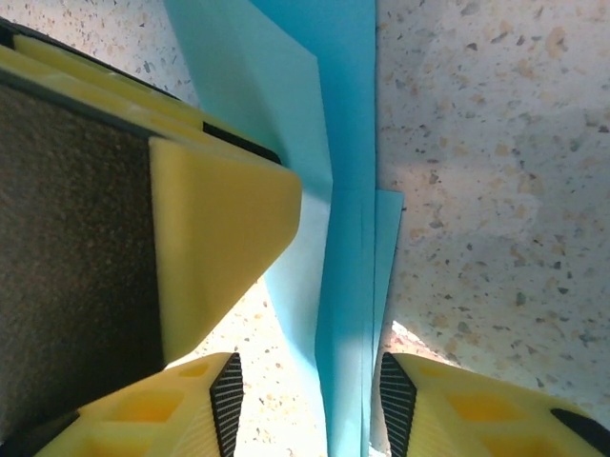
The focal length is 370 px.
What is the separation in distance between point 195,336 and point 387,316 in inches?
2.53

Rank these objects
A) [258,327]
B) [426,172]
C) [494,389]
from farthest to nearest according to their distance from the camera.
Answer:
[258,327], [426,172], [494,389]

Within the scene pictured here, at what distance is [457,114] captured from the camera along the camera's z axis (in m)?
0.089

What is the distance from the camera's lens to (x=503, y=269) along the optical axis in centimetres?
8.9

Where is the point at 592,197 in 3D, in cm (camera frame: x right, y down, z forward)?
(6.0, -0.7, 7.8)

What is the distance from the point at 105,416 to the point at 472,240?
86mm

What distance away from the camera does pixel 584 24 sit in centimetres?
7.4

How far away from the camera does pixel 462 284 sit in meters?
0.095

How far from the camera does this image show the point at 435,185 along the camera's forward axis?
0.095 meters

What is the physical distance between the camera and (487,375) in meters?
0.095

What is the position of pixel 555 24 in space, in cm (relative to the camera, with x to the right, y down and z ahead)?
(5.1, -4.3, 7.6)

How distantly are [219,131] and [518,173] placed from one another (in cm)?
7.0

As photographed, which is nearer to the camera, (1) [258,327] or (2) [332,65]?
(2) [332,65]

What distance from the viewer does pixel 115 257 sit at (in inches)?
1.94

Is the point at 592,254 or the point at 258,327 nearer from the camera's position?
the point at 592,254

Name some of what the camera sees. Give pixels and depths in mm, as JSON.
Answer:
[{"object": "thin light-blue folded paper", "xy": [343, 190], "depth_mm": 108}]

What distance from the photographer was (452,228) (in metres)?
0.095
